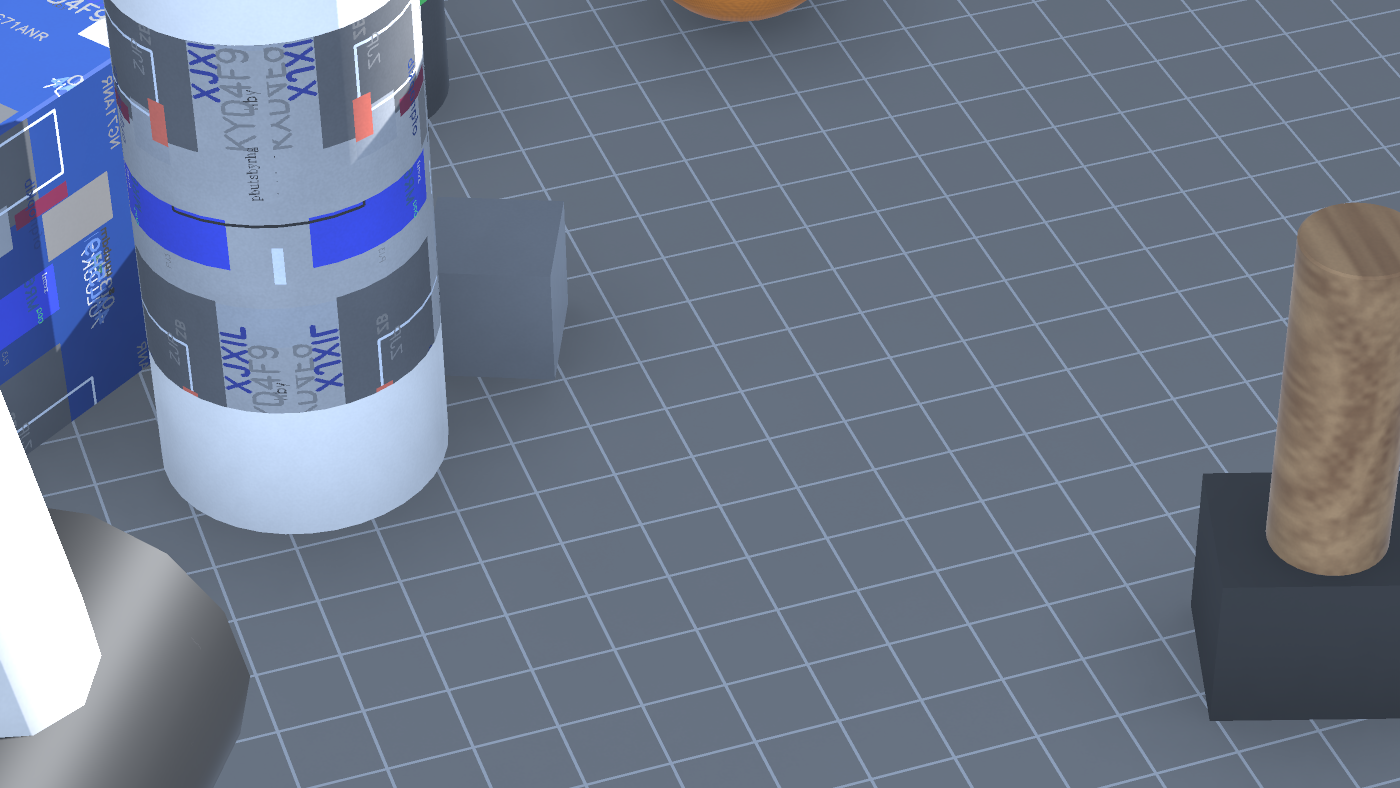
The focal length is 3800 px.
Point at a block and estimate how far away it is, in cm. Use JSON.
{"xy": [501, 286], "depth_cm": 101.2}
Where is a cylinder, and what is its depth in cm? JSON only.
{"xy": [1339, 394], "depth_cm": 86.5}
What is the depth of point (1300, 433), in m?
0.88
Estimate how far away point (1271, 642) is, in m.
0.91
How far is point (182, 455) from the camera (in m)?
0.98
